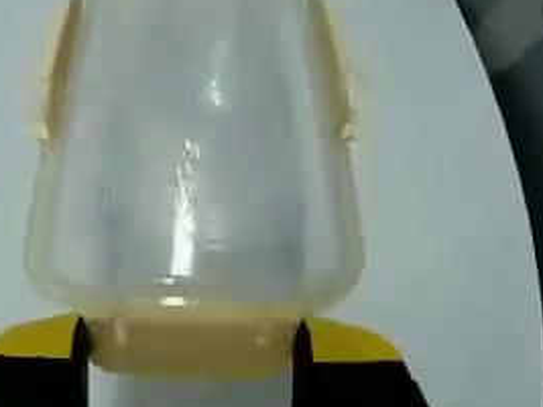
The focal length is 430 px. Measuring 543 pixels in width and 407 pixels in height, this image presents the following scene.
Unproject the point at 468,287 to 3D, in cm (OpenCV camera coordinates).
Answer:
(12.8, 5.8, 25.5)

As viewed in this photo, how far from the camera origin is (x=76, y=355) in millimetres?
91

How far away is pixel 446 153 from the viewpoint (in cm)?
28.7

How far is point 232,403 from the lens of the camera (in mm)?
219

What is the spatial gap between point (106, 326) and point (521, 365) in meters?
0.26

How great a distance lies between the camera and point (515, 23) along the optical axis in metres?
0.32

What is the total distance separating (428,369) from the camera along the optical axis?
0.774 ft

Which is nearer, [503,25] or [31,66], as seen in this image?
[31,66]

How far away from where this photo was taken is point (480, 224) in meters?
0.27

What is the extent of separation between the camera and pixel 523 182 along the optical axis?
0.32m

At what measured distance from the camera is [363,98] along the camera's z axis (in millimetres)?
295

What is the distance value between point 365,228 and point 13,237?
0.22 meters

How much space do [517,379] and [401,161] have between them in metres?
0.17

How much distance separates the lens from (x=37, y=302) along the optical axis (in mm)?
224

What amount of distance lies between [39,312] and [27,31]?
225mm

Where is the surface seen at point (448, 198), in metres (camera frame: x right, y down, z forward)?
(0.120, 0.001, 0.275)

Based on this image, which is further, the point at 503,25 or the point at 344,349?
the point at 503,25

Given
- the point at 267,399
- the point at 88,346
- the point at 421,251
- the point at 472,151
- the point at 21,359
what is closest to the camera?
the point at 21,359

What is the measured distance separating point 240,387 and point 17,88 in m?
0.26

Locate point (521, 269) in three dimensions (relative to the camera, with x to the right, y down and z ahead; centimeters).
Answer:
(17.5, 5.3, 26.3)

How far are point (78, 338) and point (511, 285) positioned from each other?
0.872 ft

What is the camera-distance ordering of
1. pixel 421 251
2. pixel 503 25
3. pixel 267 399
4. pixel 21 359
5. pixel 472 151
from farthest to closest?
pixel 503 25, pixel 472 151, pixel 421 251, pixel 267 399, pixel 21 359

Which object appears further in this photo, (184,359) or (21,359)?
(184,359)
